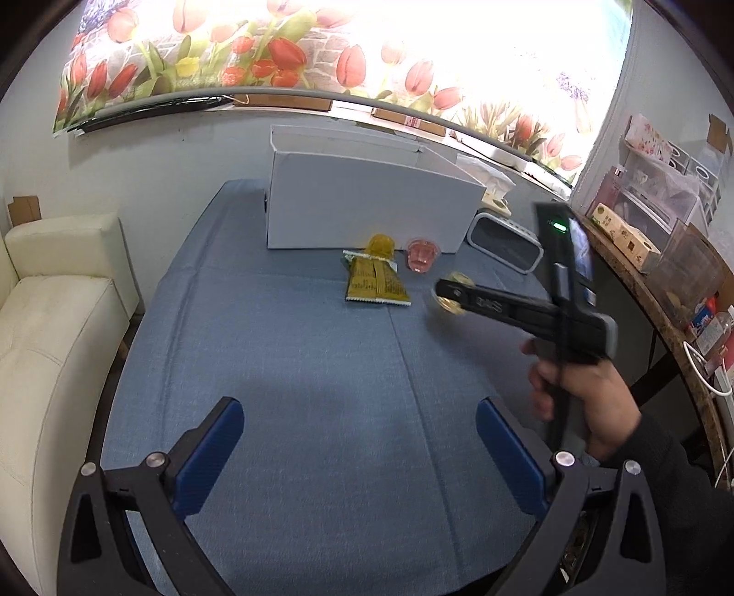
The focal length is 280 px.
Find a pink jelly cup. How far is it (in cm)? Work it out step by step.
Pixel: (421, 257)
Edges: (410, 269), (429, 240)
Span in the image = √((429 − 410)² + (269 − 240)²) = 35 px
Actual span ≈ 4.5 cm
Distance from the camera = focal length × actual span / span in the image = 280 × 4.5 / 35 = 36.0 cm
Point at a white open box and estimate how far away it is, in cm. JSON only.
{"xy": [367, 202], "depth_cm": 31.2}
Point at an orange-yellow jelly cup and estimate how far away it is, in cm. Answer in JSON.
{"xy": [380, 245], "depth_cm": 34.0}
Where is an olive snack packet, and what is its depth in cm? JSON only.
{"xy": [375, 280], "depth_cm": 29.5}
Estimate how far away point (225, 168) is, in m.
0.520
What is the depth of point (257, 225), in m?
0.353
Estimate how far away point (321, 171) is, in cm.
26.7
